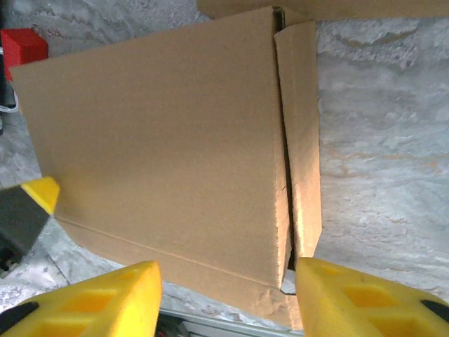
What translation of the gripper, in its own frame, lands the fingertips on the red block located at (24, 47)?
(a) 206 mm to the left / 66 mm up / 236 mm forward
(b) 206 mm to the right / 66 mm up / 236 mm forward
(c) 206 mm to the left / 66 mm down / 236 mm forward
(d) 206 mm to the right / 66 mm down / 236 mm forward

(a) 206 mm to the left / 66 mm up / 236 mm forward

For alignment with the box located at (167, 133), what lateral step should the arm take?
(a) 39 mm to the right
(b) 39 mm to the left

(b) 39 mm to the left

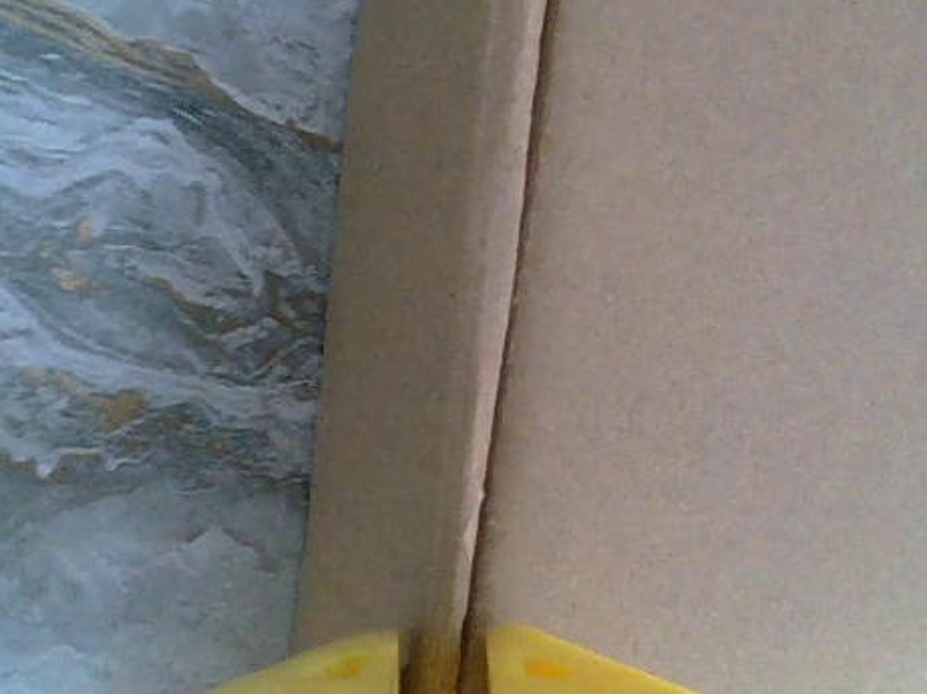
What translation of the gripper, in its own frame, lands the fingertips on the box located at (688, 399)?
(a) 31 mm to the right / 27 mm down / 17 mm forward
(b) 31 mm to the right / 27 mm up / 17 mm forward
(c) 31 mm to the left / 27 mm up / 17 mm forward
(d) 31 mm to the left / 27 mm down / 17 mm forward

(b) 31 mm to the right / 27 mm up / 17 mm forward

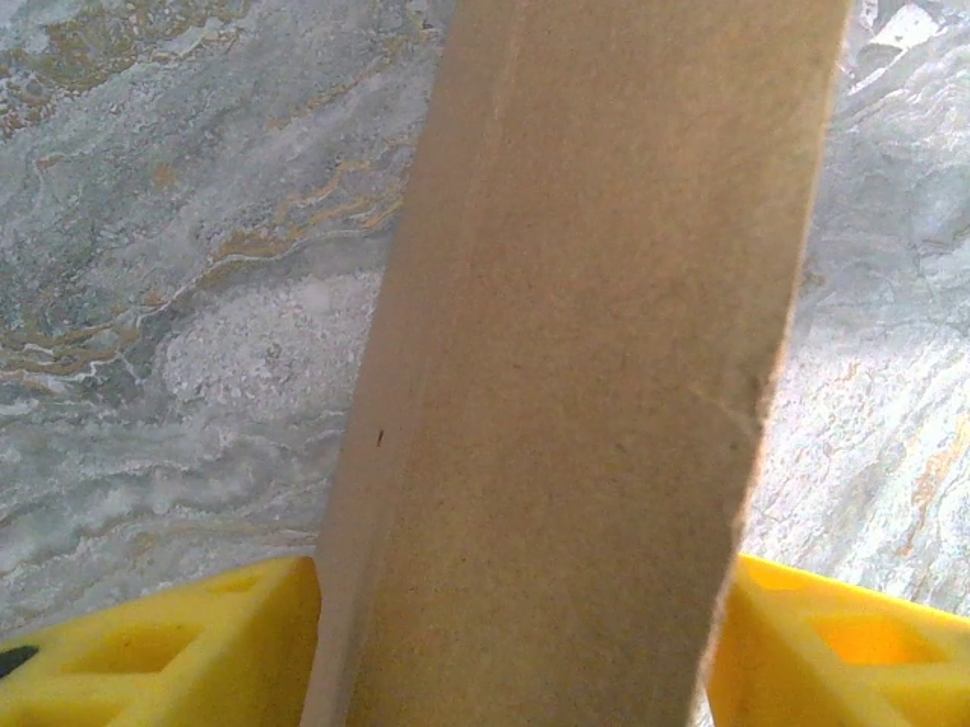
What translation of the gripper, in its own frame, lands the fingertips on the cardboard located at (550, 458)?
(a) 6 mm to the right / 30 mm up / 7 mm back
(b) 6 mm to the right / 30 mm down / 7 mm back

(a) 6 mm to the right / 30 mm up / 7 mm back

